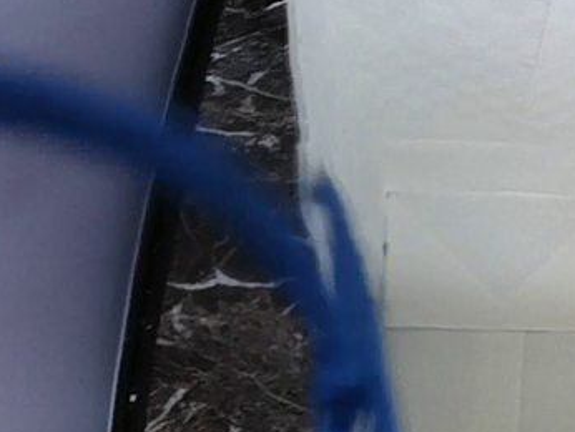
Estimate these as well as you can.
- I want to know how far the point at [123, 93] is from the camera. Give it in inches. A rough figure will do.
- 17 in, roughly.
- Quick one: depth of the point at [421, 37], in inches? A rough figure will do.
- 8 in, roughly.
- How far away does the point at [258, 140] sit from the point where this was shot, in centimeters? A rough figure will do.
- About 41 cm.
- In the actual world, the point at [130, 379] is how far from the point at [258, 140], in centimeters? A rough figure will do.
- ~21 cm
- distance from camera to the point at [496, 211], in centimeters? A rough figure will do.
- Depth: 35 cm.
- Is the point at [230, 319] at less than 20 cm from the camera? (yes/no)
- no
